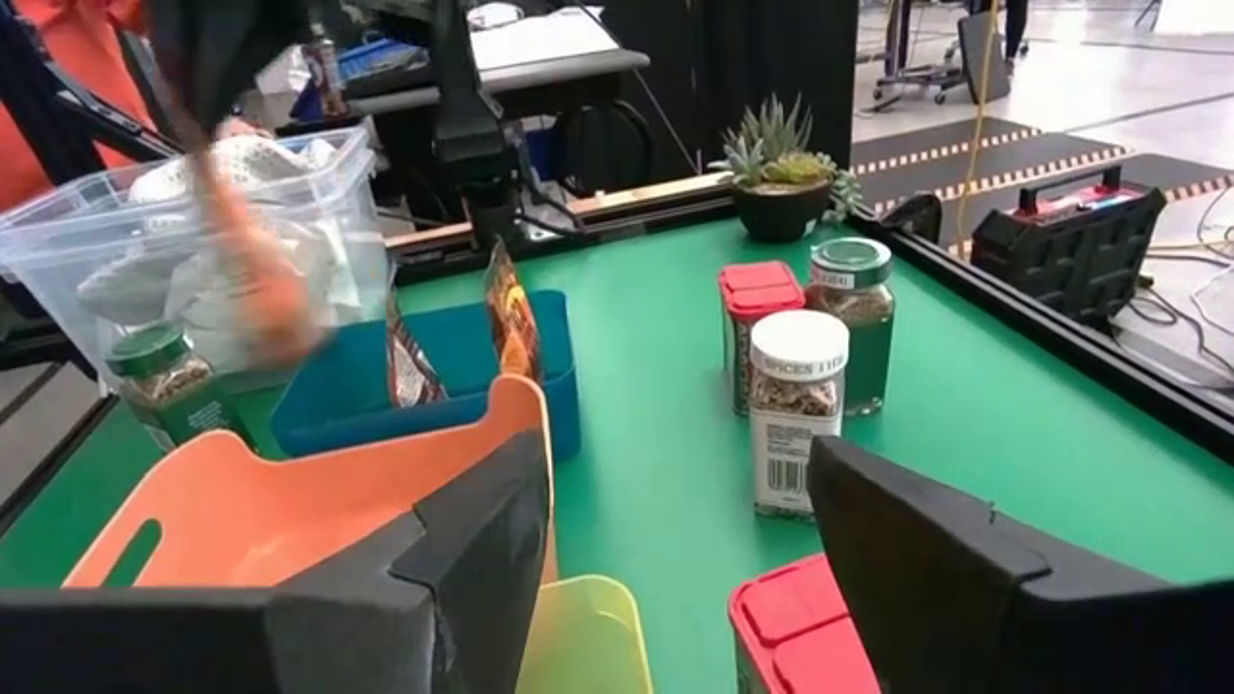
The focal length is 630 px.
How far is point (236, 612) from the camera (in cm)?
3.6
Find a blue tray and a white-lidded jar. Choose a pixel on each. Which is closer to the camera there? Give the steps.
Blue tray: pixel (319, 405), depth ≈ 42.1 cm
White-lidded jar: pixel (799, 338), depth ≈ 29.1 cm
Comparison: 29.1 < 42.1
Answer: white-lidded jar
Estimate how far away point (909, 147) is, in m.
3.84
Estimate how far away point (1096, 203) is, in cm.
197.4
